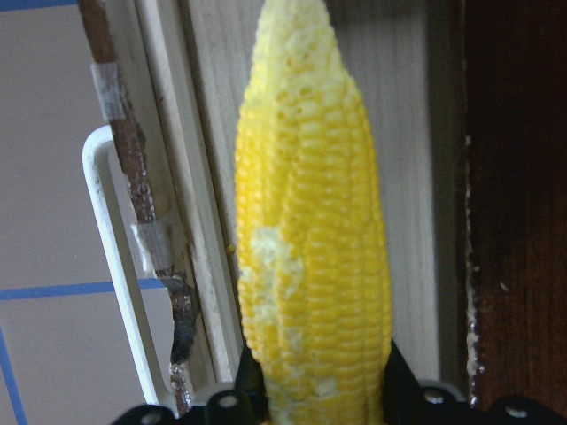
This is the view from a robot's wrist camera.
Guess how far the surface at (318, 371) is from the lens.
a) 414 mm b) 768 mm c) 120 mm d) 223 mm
c

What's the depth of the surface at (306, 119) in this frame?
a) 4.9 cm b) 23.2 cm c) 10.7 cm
c

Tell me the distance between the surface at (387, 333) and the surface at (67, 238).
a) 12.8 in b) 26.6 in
a

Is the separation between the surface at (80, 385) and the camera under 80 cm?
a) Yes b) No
a

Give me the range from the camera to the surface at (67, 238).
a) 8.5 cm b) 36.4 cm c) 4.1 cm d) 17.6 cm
b

